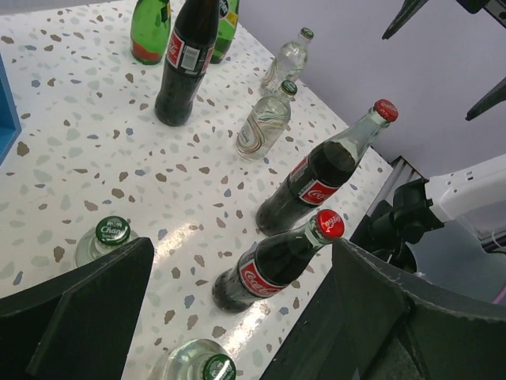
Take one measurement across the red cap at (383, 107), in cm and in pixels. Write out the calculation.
True size ≈ 2.7 cm
Opposite edges: (377, 101), (396, 118)
Apparent size = √((396 − 377)² + (118 − 101)²) = 25 px
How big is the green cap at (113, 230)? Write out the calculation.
True size ≈ 2.5 cm
Opposite edges: (113, 216), (113, 245)
Apparent size = 245 − 216 = 29 px
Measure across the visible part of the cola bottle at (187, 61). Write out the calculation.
True size ≈ 6.0 cm
Opposite edges: (166, 56), (207, 66)
Apparent size = √((207 − 166)² + (66 − 56)²) = 42 px
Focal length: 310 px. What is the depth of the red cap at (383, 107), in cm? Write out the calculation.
Depth = focal length × true size ÷ apparent size = 310 × 2.7 ÷ 25 = 33.5 cm
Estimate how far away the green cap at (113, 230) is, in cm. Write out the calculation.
Depth = focal length × true size ÷ apparent size = 310 × 2.5 ÷ 29 = 26.7 cm
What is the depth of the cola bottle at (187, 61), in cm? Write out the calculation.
Depth = focal length × true size ÷ apparent size = 310 × 6.0 ÷ 42 = 44.3 cm
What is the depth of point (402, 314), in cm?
7.8
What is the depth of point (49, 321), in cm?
7.4
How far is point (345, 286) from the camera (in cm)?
12.5
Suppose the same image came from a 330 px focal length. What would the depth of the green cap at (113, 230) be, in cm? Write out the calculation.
Depth = focal length × true size ÷ apparent size = 330 × 2.5 ÷ 29 = 28.4 cm
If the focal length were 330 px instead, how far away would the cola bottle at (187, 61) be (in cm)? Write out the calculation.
Depth = focal length × true size ÷ apparent size = 330 × 6.0 ÷ 42 = 47.1 cm
